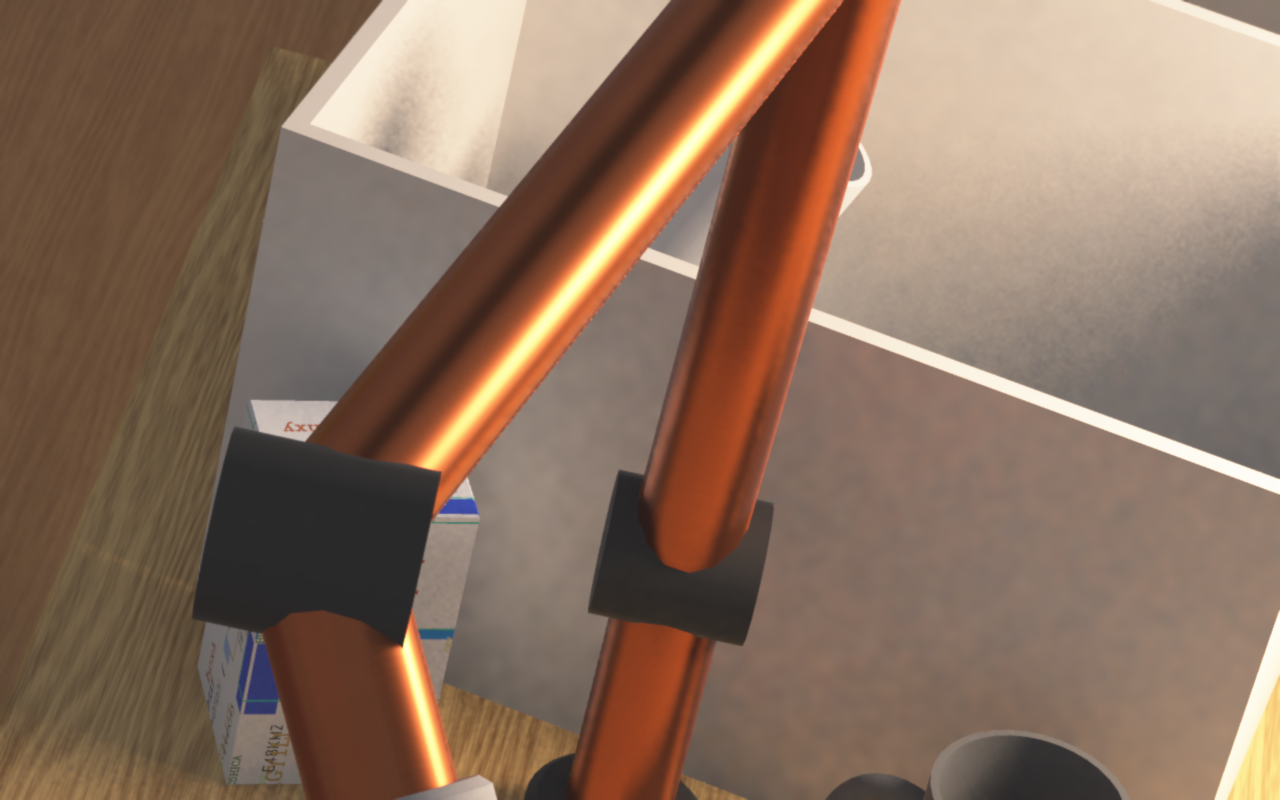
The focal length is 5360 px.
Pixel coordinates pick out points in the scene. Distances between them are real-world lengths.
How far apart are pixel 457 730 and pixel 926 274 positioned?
0.33 metres

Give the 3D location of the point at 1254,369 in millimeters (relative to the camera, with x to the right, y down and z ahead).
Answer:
(255, -13, 2226)

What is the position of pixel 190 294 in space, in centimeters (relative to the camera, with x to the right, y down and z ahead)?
(-18.8, -4.4, 224.2)

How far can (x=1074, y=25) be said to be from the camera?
216.9cm

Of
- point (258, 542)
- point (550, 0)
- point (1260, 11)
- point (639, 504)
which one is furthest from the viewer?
point (1260, 11)

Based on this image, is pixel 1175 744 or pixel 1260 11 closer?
pixel 1175 744

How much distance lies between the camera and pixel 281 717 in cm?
198.6

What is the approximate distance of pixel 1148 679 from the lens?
196.1cm

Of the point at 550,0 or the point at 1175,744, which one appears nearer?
the point at 1175,744

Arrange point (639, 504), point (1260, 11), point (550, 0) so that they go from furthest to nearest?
point (1260, 11), point (550, 0), point (639, 504)

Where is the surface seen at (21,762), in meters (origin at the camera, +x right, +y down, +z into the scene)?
(-0.229, 0.135, 1.990)

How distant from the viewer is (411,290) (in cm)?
198.0

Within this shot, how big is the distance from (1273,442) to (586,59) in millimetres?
330

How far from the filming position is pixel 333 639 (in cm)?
140.4

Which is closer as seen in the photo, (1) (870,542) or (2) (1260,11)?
(1) (870,542)

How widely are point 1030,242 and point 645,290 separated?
0.33m

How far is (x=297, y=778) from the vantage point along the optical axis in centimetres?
200.7

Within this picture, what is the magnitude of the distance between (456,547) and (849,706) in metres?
0.17

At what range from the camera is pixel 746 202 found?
1750mm

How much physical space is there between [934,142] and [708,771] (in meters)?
0.32

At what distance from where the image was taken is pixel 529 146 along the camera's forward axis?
7.509ft

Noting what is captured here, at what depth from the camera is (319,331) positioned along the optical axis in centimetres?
200.4

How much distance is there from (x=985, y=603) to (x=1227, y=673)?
92 millimetres
